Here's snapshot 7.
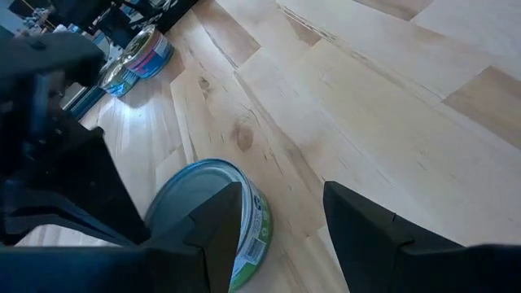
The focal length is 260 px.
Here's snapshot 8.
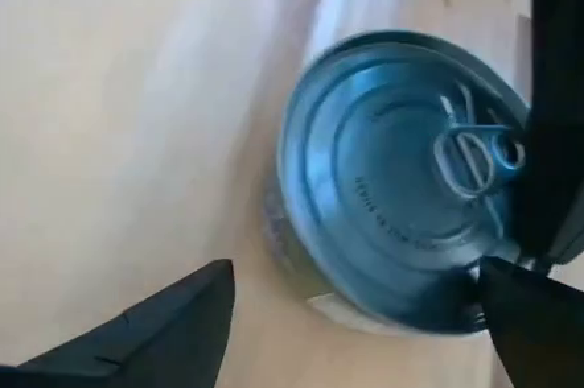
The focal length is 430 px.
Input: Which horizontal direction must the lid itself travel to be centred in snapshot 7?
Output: right
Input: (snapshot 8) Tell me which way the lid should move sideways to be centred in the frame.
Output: left
